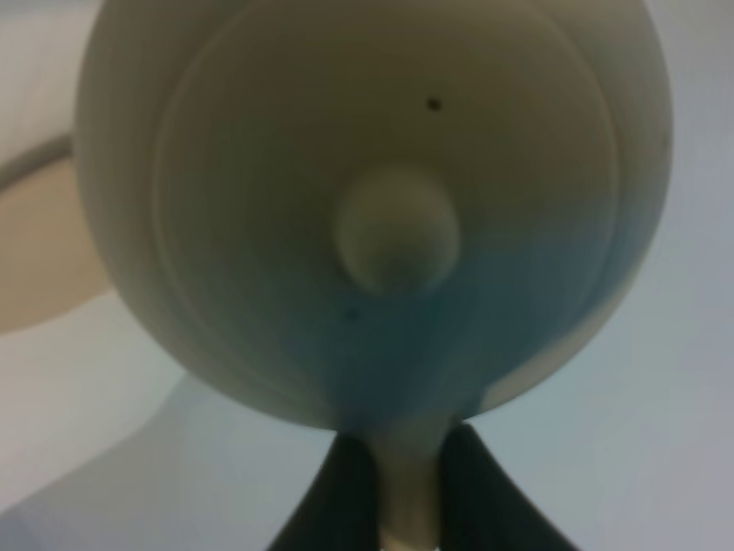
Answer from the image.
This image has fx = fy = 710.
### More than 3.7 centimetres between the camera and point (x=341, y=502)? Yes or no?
Yes.

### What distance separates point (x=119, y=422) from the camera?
55.0 centimetres.

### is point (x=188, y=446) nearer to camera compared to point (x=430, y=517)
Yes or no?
No.

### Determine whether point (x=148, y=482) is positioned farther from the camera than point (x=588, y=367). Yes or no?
Yes.

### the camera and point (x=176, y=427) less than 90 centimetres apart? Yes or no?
Yes.

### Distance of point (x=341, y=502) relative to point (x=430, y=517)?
2.0 centimetres.

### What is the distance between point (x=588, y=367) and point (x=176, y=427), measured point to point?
35.2 centimetres.

